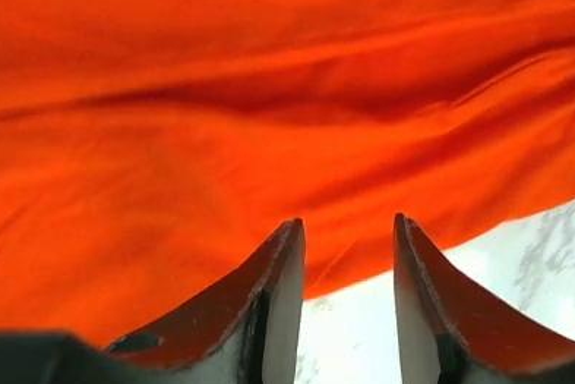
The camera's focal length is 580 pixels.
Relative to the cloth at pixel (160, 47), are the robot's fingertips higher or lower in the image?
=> lower
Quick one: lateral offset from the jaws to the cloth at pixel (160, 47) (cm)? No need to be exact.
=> left 7 cm
